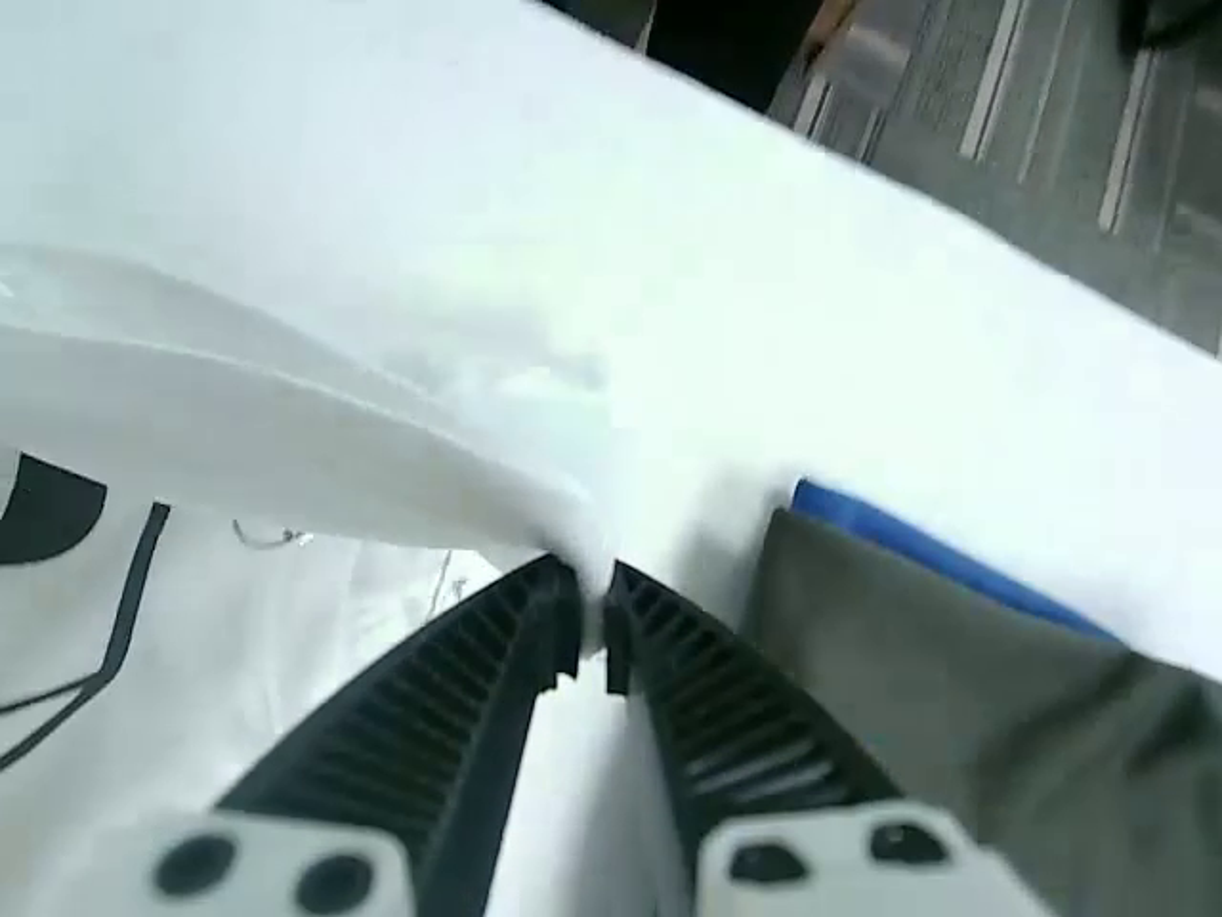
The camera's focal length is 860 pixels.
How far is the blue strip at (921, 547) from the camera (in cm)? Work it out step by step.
Real size ≈ 9.8 cm
Edges: (795, 492), (1104, 628)
Apparent size = √((1104 − 795)² + (628 − 492)²) = 338 px
Depth = focal length × real size / apparent size = 860 × 9.8 / 338 = 24.9 cm
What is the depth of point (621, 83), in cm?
28.1
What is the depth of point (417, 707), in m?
0.097
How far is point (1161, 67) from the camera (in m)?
1.369
